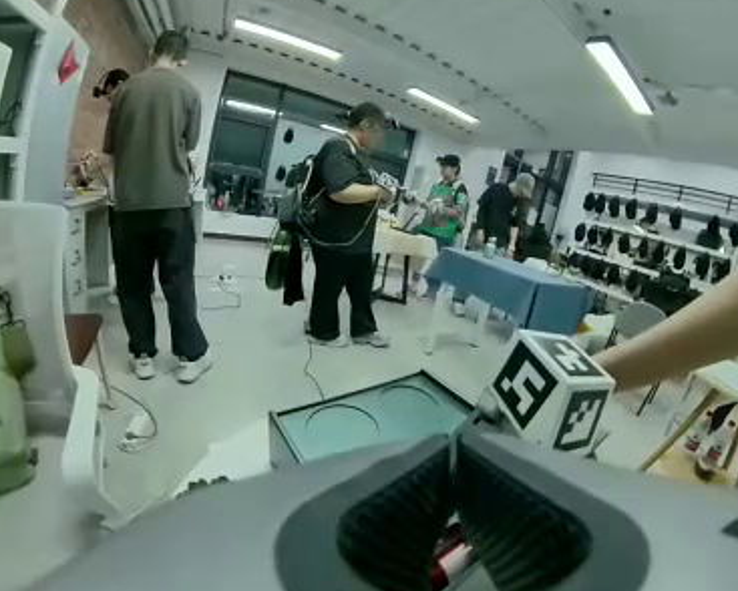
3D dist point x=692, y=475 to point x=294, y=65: 5.82 m.
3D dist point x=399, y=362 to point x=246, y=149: 4.06 m.
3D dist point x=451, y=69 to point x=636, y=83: 2.25 m.
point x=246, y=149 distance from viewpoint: 4.32 m.
